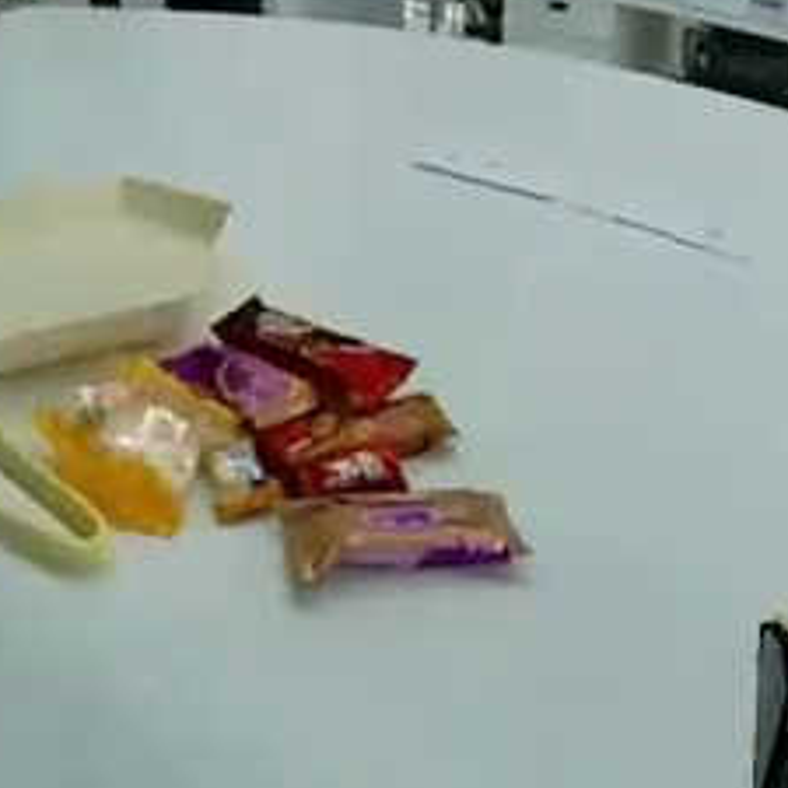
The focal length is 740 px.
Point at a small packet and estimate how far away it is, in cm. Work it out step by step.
Position in the image: (397, 530)
Endpoints: (284, 545), (510, 520)
Apparent size = sqrt((510 - 284)**2 + (545 - 520)**2) = 227 px
Real size ~ 8.4 cm
Depth = focal length * real size / apparent size = 740 * 8.4 / 227 = 27.4 cm
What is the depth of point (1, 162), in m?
0.656
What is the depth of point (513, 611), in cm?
24.2
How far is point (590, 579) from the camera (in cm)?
25.3
